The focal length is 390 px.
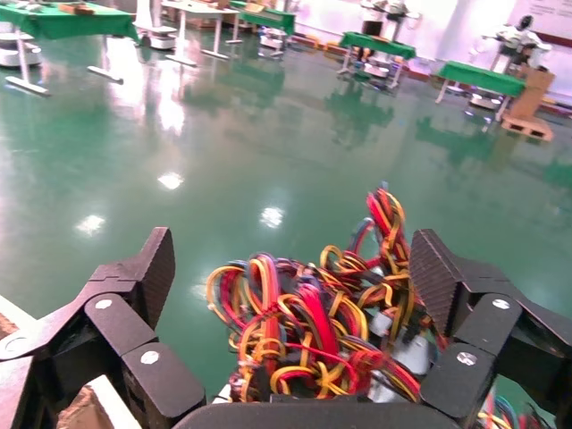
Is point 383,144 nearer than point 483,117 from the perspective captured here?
Yes

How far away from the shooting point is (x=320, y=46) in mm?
6878

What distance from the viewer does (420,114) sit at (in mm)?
4826

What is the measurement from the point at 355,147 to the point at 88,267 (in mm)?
2523

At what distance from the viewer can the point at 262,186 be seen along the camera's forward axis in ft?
8.79

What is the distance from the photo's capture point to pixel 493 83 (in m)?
5.39

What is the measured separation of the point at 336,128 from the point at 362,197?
1.29 meters

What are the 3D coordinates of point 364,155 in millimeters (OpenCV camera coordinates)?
(683, -523, 3481)

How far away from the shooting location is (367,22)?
622.2 centimetres

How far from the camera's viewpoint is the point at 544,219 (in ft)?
10.31

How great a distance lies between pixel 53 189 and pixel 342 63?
5270 mm

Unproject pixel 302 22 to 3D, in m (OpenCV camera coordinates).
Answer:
(0.280, -3.345, 6.837)

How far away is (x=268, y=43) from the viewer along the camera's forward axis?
20.995 feet

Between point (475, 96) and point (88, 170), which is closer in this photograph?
point (88, 170)

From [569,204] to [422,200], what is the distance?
1.51 metres

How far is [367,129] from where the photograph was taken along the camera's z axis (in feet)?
13.28

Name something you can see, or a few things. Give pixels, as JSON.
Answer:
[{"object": "wires", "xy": [305, 326]}]

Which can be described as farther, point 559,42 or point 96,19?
point 559,42
